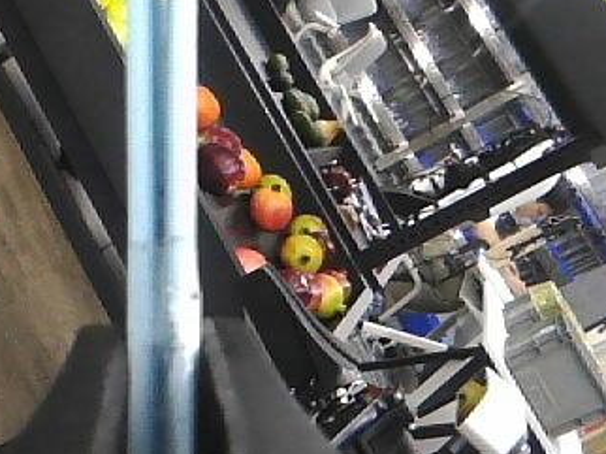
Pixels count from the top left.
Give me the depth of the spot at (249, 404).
Roughly 9.6 centimeters.
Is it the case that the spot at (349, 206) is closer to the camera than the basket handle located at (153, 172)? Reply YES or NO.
NO
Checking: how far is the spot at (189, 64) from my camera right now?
About 11.3 centimeters from the camera.
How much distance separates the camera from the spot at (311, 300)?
Depth: 146.4 centimeters.
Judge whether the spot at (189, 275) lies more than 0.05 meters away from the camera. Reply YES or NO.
YES
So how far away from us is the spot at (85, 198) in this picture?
Somewhere near 129.0 centimeters.
